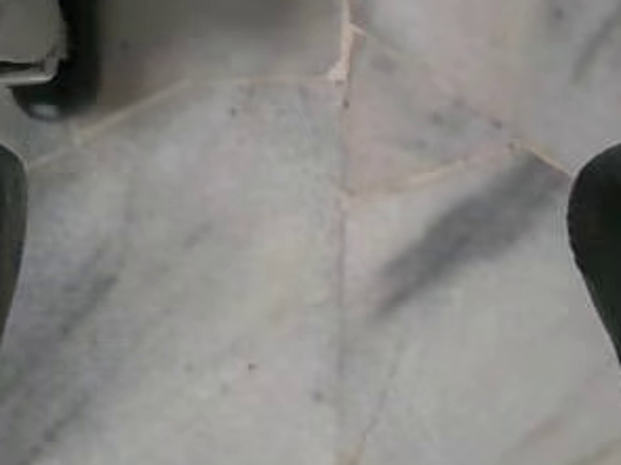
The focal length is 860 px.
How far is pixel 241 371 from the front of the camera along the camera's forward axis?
0.681 meters

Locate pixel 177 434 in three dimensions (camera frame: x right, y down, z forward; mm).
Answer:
(-108, 160, 697)

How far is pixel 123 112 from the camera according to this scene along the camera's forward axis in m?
0.599

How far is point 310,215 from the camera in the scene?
64.0cm

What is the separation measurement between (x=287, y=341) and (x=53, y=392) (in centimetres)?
18.9

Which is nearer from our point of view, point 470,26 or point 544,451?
point 470,26

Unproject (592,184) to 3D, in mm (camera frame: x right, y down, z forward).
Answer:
(33, -6, 103)

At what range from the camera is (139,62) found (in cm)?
58.7

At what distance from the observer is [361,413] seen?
2.306 feet

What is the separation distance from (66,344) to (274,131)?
0.768 ft

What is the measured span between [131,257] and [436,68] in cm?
26.5

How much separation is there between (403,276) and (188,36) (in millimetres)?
243

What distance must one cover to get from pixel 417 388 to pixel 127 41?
351 millimetres

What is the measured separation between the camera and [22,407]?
2.225 ft

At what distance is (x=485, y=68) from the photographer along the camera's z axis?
2.009ft

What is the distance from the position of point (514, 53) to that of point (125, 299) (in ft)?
1.119

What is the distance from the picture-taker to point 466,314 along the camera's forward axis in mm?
679

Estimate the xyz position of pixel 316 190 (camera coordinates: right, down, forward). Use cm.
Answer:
(0.3, -3.2, 63.4)

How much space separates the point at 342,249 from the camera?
2.139 feet
